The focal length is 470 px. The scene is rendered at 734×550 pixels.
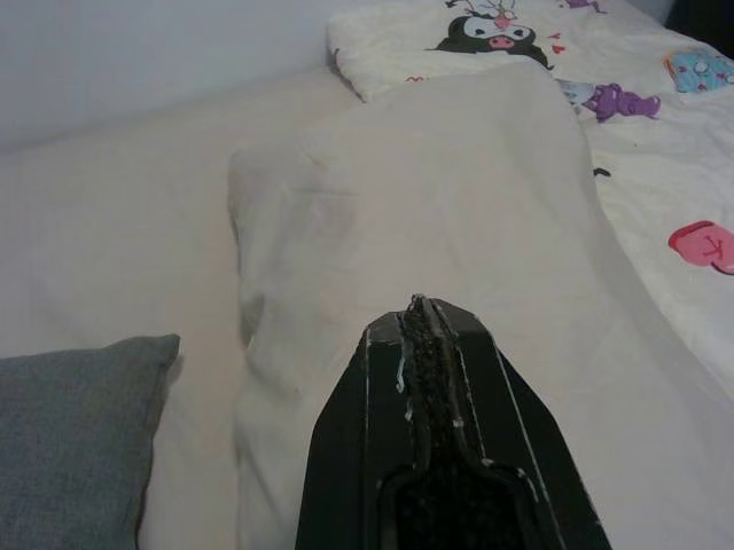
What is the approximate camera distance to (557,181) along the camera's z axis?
1.287 feet

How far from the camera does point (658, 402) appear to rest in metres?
0.273

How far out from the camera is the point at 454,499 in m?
0.062

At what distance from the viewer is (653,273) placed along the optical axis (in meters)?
0.468

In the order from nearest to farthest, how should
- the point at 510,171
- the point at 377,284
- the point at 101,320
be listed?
the point at 377,284 → the point at 510,171 → the point at 101,320

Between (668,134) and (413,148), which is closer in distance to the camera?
(413,148)

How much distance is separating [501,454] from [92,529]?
0.324 metres

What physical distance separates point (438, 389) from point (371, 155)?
0.366 meters

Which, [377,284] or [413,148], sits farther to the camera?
[413,148]

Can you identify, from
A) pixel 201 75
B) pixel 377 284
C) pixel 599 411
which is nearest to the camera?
pixel 599 411

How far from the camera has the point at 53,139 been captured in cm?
79.4

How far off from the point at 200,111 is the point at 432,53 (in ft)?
1.372

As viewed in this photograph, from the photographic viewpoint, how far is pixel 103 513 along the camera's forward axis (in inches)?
11.69

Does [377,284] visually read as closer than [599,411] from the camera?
No

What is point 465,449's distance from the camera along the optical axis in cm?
6.3

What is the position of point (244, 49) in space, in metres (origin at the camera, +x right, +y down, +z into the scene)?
(-0.224, -0.401, 0.820)

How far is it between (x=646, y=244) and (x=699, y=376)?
0.237 m

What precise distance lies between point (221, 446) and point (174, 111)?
2.095 feet

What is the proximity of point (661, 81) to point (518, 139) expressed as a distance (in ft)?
1.611

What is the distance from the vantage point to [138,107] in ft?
2.676

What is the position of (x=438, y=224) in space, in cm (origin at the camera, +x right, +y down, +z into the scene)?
(5.1, -4.0, 35.6)

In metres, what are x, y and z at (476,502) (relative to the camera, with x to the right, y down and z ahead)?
(0.014, 0.030, 0.061)

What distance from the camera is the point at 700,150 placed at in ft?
1.991
